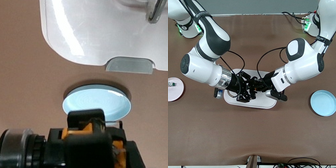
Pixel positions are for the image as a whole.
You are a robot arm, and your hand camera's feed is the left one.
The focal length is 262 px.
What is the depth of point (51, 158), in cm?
12.6
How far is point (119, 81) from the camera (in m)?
0.634
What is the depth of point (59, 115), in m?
0.772
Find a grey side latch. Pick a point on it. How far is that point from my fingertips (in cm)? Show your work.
Where the fingertips would meet: pixel (64, 151), depth: about 16.4 cm
Grey side latch: pixel (130, 65), depth: about 34.8 cm
Forward = object depth - fingertip depth = 34.8 - 16.4 = 18.4 cm
Right of the fingertips: about 7.6 cm
Down from the fingertips: about -4.8 cm
Distance = sqrt(forward^2 + right^2 + down^2) = sqrt(18.4^2 + 7.6^2 + (-4.8)^2) = 20.5 cm
